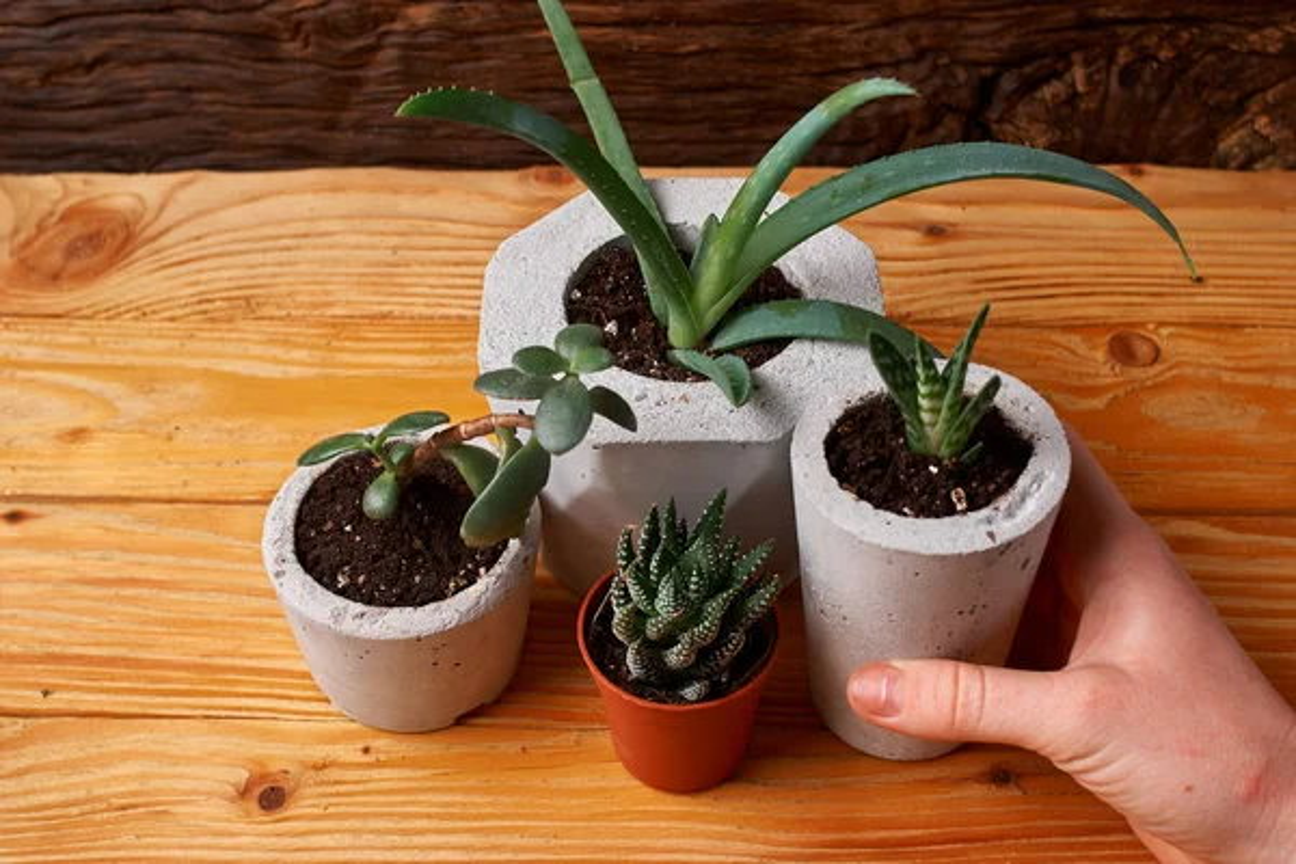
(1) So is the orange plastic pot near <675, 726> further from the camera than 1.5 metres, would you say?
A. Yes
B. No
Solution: B
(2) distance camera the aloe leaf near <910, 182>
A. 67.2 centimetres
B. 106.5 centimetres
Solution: A
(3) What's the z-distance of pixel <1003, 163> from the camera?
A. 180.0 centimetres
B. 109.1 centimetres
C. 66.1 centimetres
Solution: C
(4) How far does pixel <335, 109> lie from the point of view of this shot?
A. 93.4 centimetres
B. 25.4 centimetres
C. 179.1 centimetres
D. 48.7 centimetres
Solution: A
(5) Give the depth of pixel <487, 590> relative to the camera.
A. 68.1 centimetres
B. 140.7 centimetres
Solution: A
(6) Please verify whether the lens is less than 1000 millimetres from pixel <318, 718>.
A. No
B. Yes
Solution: B
